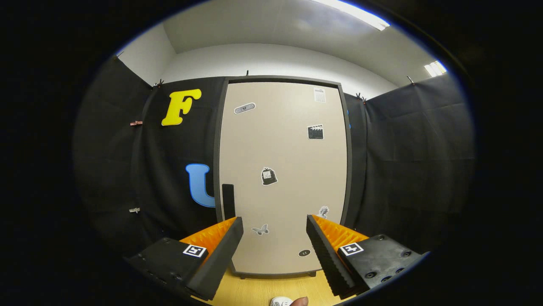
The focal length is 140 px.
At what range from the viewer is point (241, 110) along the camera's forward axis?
1.104 ft

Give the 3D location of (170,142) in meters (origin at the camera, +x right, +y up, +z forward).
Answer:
(-0.639, 0.115, 0.671)

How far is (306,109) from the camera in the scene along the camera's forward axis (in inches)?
13.27

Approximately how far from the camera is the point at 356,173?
87.6 cm

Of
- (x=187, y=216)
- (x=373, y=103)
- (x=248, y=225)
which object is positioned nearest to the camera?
(x=248, y=225)

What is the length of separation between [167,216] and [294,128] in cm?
93.6

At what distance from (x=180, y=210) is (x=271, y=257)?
64.2cm

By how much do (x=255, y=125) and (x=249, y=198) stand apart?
210 mm

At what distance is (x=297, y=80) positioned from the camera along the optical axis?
1.128 ft

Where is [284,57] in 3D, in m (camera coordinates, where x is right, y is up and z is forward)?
(0.090, 1.041, 0.928)

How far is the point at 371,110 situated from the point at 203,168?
125.4 cm

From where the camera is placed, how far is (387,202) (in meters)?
0.638

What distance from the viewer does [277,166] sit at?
33.2 centimetres

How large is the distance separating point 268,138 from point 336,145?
0.576 feet

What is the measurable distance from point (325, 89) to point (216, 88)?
0.747m

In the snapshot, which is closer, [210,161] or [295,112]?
[295,112]

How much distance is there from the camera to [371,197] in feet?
2.543

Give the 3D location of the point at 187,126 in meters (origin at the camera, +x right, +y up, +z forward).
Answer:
(-0.529, 0.224, 0.706)

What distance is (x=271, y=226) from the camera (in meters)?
0.327

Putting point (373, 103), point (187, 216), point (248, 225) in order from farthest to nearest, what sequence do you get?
point (373, 103), point (187, 216), point (248, 225)

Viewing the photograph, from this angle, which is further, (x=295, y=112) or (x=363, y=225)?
(x=363, y=225)

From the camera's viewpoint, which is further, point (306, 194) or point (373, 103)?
point (373, 103)

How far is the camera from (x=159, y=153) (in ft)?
2.109
